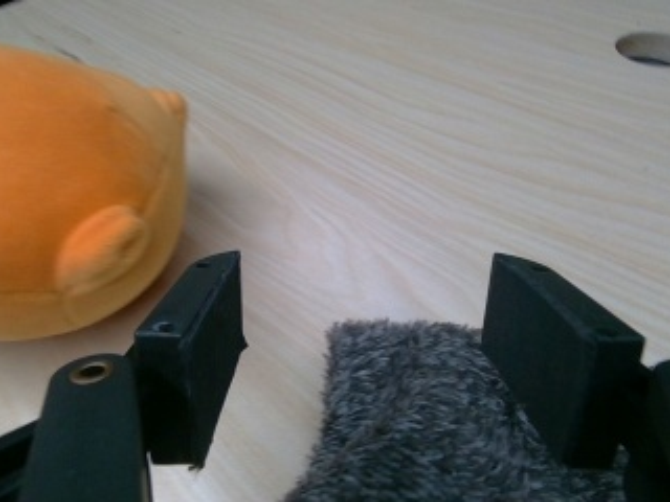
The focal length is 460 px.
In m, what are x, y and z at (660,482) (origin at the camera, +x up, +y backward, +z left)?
(-0.029, -0.058, -0.041)

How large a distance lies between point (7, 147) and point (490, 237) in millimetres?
190

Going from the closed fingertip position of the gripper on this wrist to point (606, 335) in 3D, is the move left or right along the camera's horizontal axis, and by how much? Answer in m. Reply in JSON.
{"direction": "right", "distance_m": 0.033}

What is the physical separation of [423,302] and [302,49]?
0.242 meters

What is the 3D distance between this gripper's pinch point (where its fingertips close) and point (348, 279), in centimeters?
8.9

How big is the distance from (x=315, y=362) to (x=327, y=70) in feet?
0.739

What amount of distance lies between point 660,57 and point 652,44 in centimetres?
1.7

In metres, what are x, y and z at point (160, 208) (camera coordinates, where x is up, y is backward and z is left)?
(0.015, -0.159, 0.062)

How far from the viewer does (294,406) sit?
0.166 metres

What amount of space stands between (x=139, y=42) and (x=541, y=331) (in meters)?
0.410

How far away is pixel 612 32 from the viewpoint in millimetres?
328

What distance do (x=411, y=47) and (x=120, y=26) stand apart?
0.880ft

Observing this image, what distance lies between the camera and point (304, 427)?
16.0 centimetres

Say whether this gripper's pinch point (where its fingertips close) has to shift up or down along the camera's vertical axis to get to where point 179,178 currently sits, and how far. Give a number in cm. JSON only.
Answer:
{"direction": "up", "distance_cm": 3.4}

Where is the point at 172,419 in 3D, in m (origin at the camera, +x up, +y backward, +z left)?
(-0.026, -0.069, 0.025)

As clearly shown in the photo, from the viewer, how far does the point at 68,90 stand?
0.148 m

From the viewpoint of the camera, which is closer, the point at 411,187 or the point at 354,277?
the point at 354,277

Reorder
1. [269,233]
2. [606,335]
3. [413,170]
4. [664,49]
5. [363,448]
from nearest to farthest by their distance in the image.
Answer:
1. [606,335]
2. [363,448]
3. [269,233]
4. [413,170]
5. [664,49]

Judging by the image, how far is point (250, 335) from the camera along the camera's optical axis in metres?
0.186

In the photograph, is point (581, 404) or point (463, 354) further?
point (463, 354)

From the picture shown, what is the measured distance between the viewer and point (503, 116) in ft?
0.890

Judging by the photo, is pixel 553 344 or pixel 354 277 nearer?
pixel 553 344

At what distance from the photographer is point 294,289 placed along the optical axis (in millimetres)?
200

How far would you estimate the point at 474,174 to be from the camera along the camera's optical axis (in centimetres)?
24.0

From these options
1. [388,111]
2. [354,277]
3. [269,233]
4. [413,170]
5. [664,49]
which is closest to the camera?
[354,277]

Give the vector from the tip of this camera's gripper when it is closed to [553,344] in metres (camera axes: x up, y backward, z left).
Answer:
(-0.008, 0.040, -0.029)

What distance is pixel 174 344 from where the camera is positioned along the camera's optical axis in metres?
0.067
